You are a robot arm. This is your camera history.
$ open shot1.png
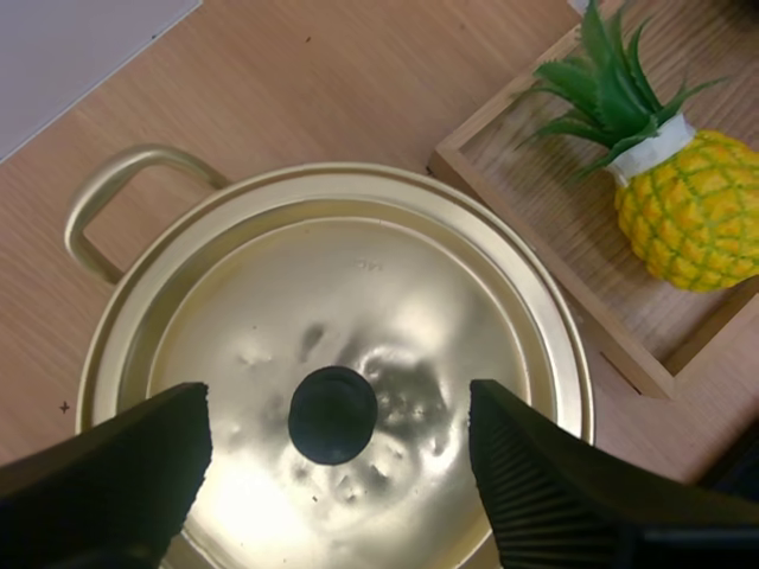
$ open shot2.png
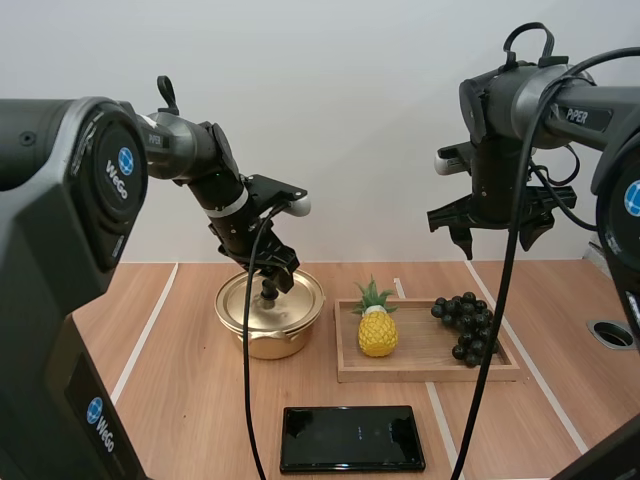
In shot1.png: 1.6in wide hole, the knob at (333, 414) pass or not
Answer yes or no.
Yes
